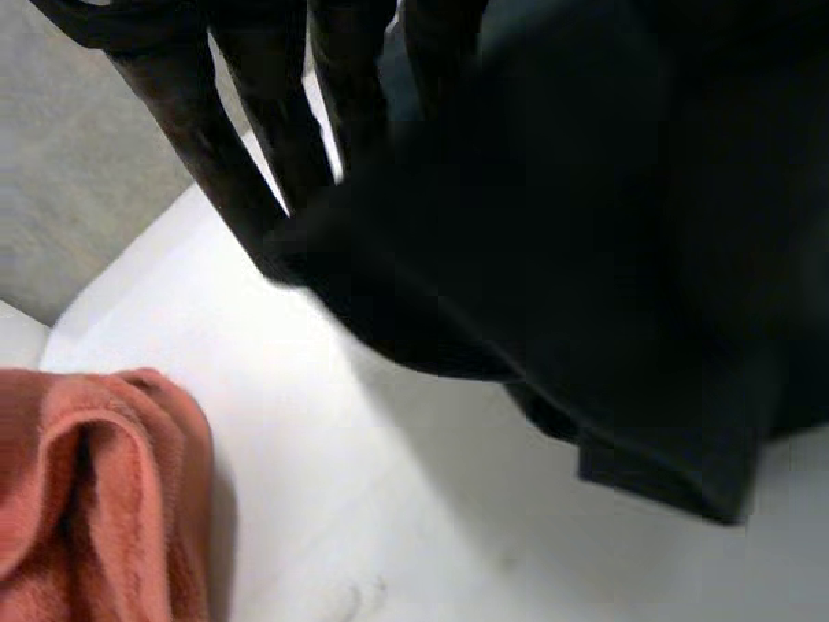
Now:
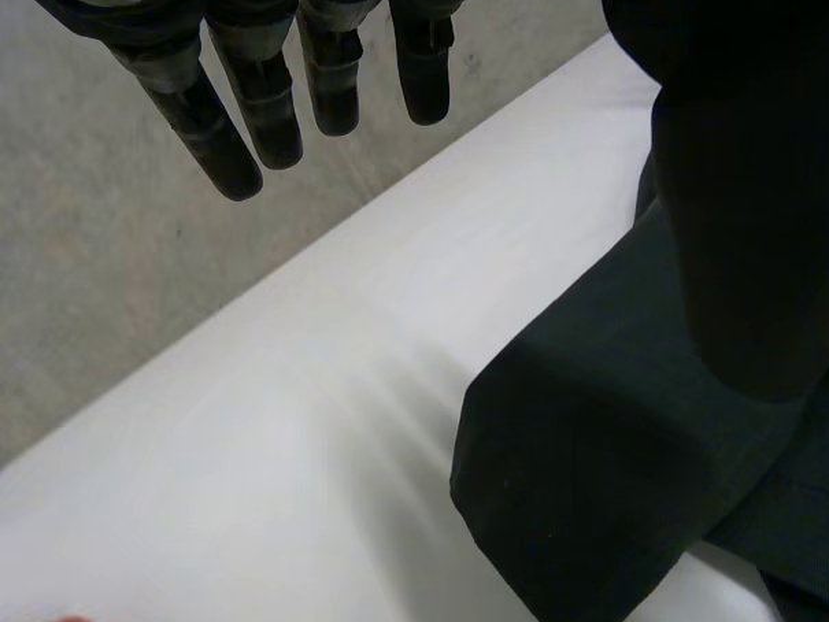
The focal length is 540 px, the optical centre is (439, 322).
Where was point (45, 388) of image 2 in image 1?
[97, 215]
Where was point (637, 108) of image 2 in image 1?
out of view
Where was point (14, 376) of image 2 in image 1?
[64, 203]
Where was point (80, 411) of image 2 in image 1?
[135, 239]
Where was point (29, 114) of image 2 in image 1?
out of view
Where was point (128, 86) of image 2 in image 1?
out of view
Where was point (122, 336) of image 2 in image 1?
[162, 156]
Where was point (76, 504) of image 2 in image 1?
[142, 308]
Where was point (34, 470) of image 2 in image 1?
[103, 292]
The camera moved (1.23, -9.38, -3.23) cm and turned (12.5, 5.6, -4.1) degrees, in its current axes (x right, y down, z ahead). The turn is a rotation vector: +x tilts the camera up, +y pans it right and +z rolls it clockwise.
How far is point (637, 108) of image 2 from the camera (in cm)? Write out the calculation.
Same point in image 1: out of view, so can't triangulate
Depth by eye ≈ 61.5 cm
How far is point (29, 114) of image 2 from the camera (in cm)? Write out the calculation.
Same point in image 1: out of view, so can't triangulate
Depth by eye ≈ 51.0 cm
